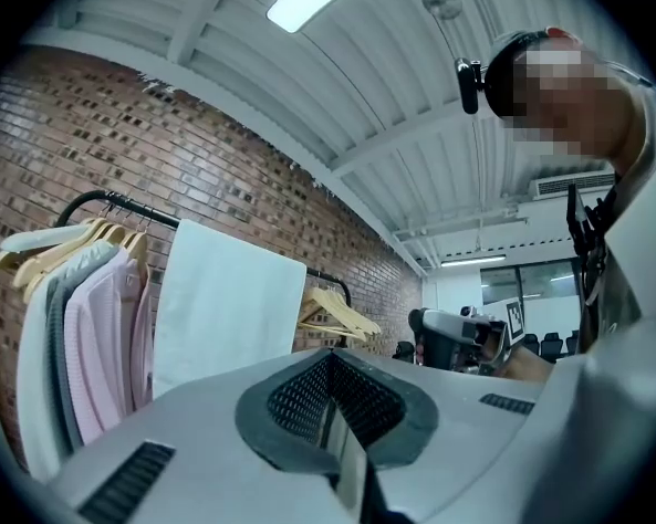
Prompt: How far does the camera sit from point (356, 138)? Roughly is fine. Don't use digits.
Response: One hundred thirty-eight centimetres

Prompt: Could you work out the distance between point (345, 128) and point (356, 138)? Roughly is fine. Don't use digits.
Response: Fifteen centimetres

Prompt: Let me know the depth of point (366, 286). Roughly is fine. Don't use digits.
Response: One hundred seventy-three centimetres

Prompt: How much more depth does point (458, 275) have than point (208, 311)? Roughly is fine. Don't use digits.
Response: Two hundred seventy-seven centimetres

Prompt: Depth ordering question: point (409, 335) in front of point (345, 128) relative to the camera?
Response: No

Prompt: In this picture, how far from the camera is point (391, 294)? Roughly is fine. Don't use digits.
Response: Two hundred twenty-one centimetres

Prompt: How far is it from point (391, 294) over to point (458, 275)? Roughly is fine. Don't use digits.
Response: Two hundred nineteen centimetres

